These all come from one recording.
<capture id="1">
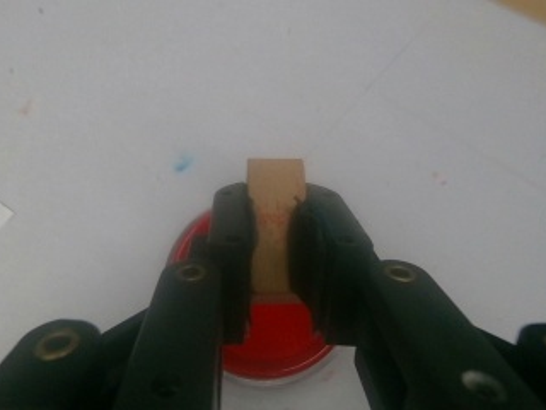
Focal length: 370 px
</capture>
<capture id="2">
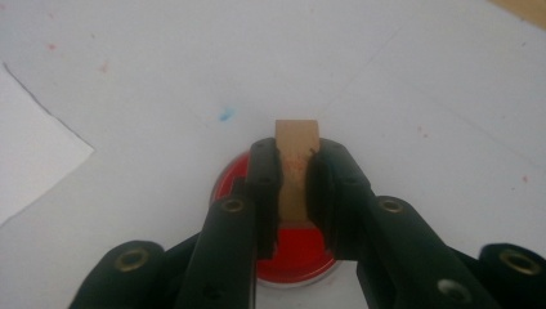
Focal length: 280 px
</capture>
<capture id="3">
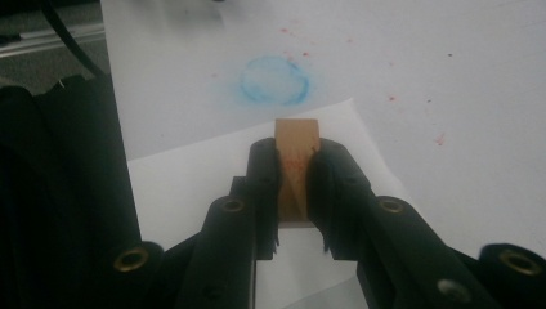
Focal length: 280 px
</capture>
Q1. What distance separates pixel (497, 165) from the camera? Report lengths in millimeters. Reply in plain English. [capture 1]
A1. The distance between the camera and pixel (497, 165) comes out to 220 mm.

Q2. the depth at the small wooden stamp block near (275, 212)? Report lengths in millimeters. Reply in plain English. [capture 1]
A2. Measured from the camera, the small wooden stamp block near (275, 212) is 107 mm away.

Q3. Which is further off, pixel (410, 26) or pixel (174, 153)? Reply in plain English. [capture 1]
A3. Depth comparison of pixel (410, 26) and pixel (174, 153): the farther is pixel (410, 26).

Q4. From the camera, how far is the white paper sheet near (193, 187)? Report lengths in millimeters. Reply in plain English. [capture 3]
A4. The camera depth at the white paper sheet near (193, 187) is 162 mm.

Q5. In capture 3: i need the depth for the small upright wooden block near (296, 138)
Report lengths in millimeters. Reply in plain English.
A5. The range from the camera to the small upright wooden block near (296, 138) is 113 mm.

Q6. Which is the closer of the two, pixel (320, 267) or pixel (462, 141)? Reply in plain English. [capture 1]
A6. From the camera's viewpoint, the closer of pixel (320, 267) and pixel (462, 141) is pixel (320, 267).

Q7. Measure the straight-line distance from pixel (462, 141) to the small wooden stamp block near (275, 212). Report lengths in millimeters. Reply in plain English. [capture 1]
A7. The actual distance between pixel (462, 141) and the small wooden stamp block near (275, 212) is close to 167 mm.

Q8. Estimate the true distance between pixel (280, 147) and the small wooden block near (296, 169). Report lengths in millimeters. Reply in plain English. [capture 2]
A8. The segment joining pixel (280, 147) and the small wooden block near (296, 169) has a length of 12 mm.

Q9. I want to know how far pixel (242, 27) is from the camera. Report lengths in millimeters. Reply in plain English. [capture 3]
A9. The camera sees pixel (242, 27) at a depth of 220 mm.

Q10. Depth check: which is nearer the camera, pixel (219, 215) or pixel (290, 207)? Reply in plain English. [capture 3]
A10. Between pixel (219, 215) and pixel (290, 207), the one closer to the camera is pixel (219, 215).

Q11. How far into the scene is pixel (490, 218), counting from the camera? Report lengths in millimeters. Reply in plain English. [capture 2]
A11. The distance between the camera and pixel (490, 218) comes out to 175 mm.

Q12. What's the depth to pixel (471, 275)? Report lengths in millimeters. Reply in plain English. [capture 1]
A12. From where the picture was taken, pixel (471, 275) is about 184 mm away.

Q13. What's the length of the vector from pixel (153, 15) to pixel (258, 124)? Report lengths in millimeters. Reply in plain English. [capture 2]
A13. Straight-line distance, pixel (153, 15) to pixel (258, 124): 131 mm.

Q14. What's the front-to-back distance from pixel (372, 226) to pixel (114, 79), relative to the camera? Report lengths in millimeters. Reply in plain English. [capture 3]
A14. The depth gap between pixel (372, 226) and the farther pixel (114, 79) is 121 mm.

